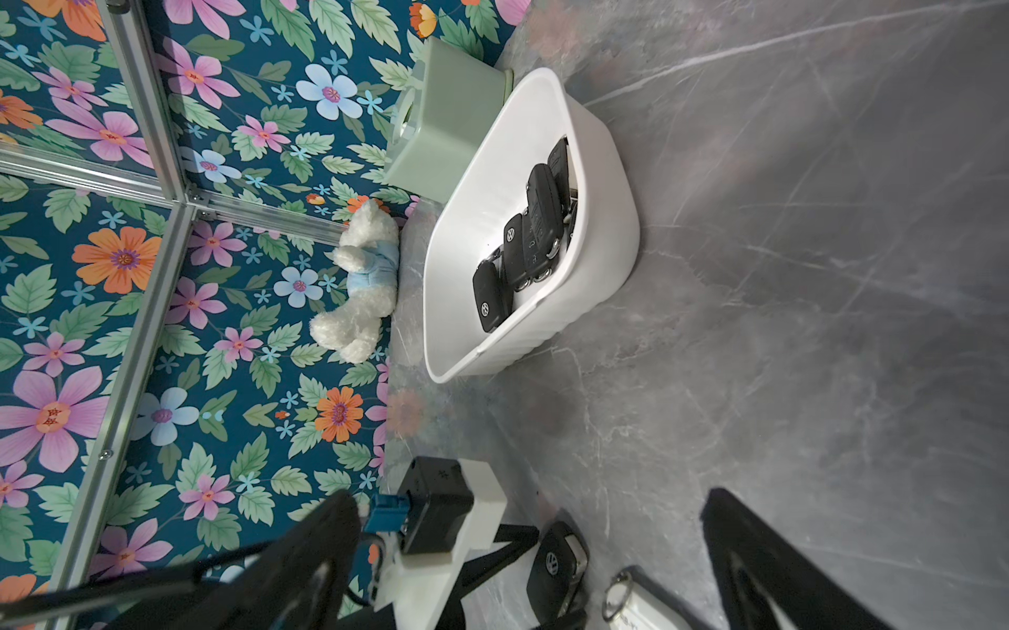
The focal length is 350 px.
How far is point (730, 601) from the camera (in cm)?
8.3
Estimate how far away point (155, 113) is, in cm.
51.9
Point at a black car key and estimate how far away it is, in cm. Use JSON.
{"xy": [513, 256], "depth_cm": 32.5}
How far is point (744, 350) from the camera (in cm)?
16.9
